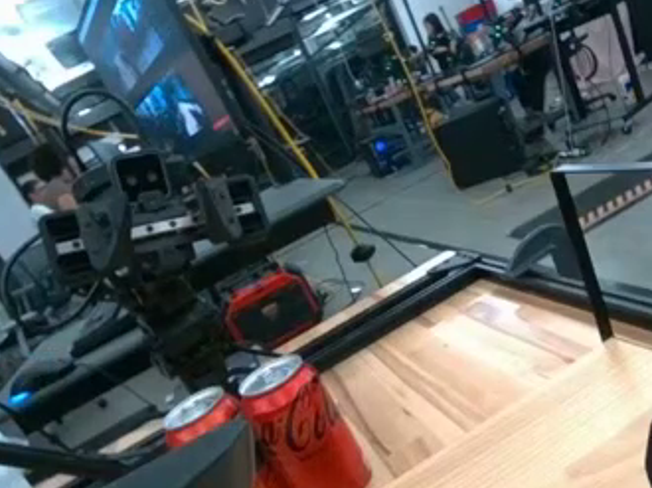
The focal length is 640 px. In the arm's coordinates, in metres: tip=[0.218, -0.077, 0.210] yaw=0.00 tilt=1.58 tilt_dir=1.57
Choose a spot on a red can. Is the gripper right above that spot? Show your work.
Red can: at (309, 443)
Going straight down, the gripper lands: below the image
Error right in the image ≈ -0.152 m
Error up in the image ≈ 0.335 m
Image right, in the arm's axes = (cos(yaw), sin(yaw)) = (cos(0.00), sin(0.00)) = (1.000, 0.000)
Image up, in the arm's axes = (-sin(yaw), cos(yaw)) = (0.000, 1.000)
Move = error right × image right + error up × image up = -0.152 × (1.000, 0.000) + 0.335 × (0.000, 1.000) = (-0.152, 0.335) m
New position = tip + move = (0.218, -0.077) + (-0.152, 0.335) = (0.066, 0.258) m
Length of the move = √((-0.152)² + 0.335²) = 0.368 m
Lined up (within 0.02 m)? 0.368 ≥ 0.02, so no
